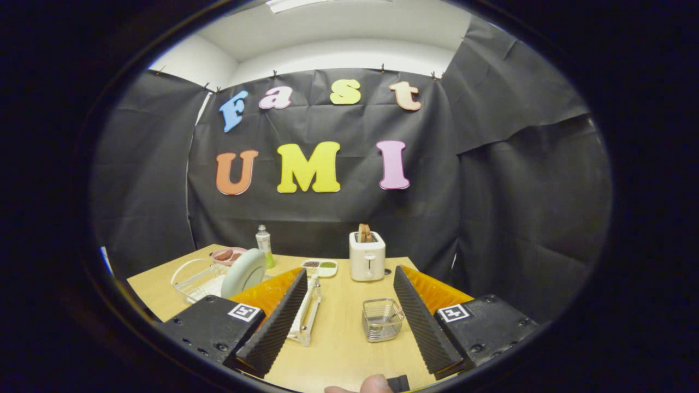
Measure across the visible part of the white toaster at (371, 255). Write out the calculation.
Real span ≈ 12.3 cm
Opposite edges: (349, 256), (384, 255)
Apparent span = sqrt((384 - 349)^2 + (256 - 255)^2) = 35 px
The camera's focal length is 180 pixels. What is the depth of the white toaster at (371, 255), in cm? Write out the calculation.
Distance from the camera = focal length * real span / apparent span = 180 * 12.3 / 35 = 63.3 cm
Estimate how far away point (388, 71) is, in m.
0.931
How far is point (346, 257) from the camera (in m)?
0.930
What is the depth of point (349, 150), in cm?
93.2
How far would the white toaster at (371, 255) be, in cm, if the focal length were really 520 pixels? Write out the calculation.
Distance from the camera = focal length * real span / apparent span = 520 * 12.3 / 35 = 182.7 cm
